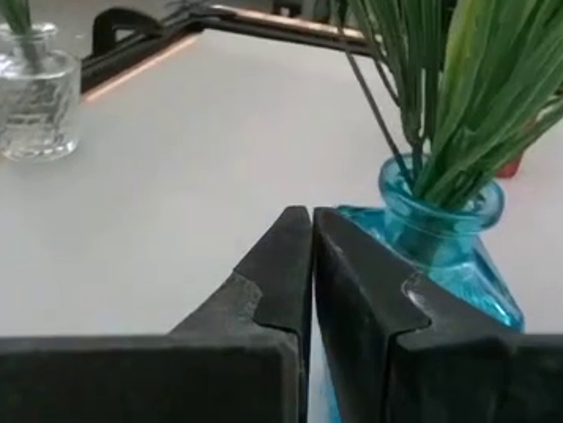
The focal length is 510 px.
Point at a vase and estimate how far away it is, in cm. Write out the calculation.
Pixel: (32, 70)
Edges: (30, 32), (30, 160)
Apparent span = 160 - 32 = 128 px
True span ~ 9.9 cm
Distance = focal length * true span / apparent span = 510 * 9.9 / 128 = 39.4 cm
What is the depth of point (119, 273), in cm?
30.7
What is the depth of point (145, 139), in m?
0.459
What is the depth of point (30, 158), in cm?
40.0
